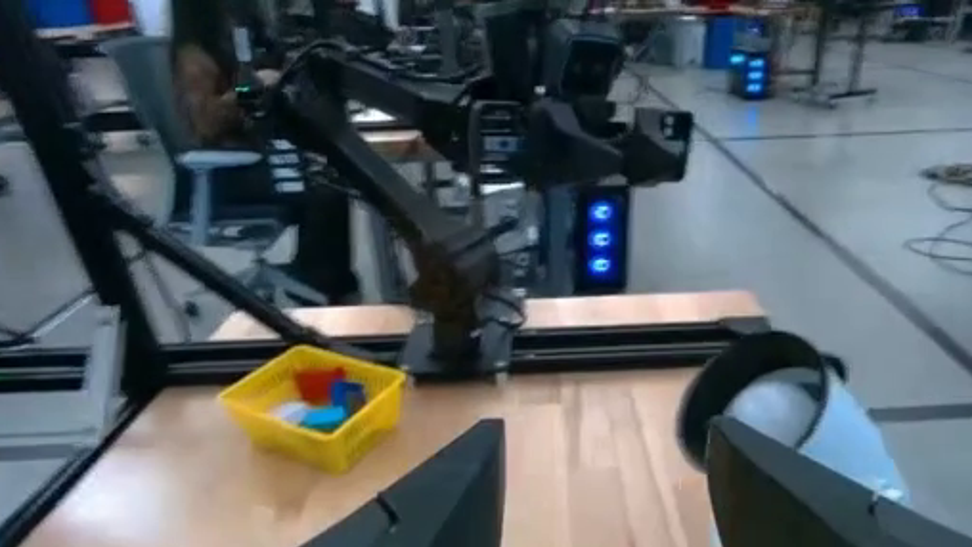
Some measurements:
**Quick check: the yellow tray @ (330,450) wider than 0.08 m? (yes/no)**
Yes

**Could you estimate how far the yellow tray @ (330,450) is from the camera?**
Looks like 0.557 m.

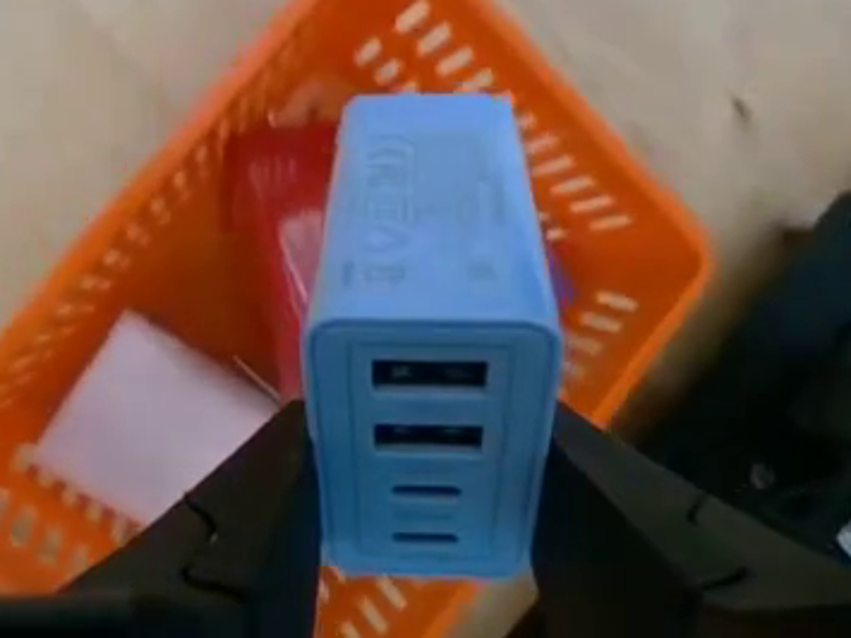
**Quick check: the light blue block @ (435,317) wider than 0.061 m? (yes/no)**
No

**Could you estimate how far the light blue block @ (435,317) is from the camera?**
Looks like 0.078 m.

